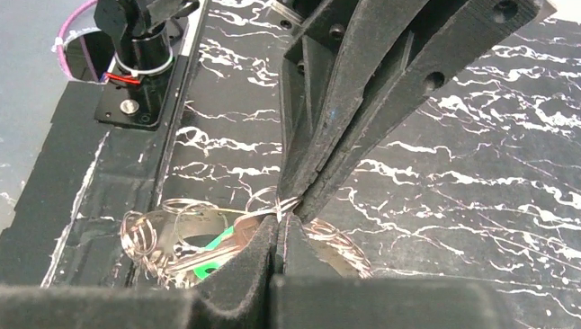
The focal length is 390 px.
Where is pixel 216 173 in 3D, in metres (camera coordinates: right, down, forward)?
(-0.080, 0.010, 0.423)

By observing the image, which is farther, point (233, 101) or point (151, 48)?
point (233, 101)

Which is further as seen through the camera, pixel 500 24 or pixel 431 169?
pixel 431 169

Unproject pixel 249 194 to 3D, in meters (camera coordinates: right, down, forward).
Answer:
(-0.043, 0.032, 0.415)

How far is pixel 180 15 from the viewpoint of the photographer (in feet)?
1.66

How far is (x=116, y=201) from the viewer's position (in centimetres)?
39.2

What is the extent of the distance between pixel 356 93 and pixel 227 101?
0.35 meters

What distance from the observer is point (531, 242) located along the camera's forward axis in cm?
43.2

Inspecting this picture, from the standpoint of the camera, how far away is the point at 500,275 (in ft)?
1.32

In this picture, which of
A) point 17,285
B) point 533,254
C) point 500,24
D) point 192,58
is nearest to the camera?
point 500,24

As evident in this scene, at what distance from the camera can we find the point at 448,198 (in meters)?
0.45

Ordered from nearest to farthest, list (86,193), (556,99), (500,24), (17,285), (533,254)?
1. (500,24)
2. (17,285)
3. (86,193)
4. (533,254)
5. (556,99)

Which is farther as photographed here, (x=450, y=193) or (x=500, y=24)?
(x=450, y=193)

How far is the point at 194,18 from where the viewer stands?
1.823ft

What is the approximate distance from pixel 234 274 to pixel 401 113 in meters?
0.10

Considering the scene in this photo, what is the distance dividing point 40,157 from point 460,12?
418 mm

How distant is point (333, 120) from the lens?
0.490ft

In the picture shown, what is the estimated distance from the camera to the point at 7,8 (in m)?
0.51

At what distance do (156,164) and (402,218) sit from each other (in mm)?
273

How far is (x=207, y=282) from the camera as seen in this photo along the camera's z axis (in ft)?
0.28

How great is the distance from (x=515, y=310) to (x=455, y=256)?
7.8 cm

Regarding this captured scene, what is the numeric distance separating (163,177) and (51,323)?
0.40 meters

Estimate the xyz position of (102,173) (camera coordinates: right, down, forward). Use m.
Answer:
(-0.194, 0.010, 0.405)
